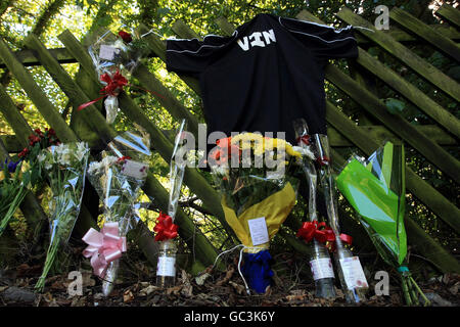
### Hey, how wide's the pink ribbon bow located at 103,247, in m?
0.15 m

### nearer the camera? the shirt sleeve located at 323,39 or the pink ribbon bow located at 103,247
the pink ribbon bow

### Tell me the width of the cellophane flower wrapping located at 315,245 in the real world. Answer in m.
0.08 m

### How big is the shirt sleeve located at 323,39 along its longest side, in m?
0.37 m

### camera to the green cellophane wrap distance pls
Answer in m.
1.32 m

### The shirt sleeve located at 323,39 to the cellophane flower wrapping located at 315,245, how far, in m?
0.95 m

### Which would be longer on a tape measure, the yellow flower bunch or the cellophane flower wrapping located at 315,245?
the cellophane flower wrapping

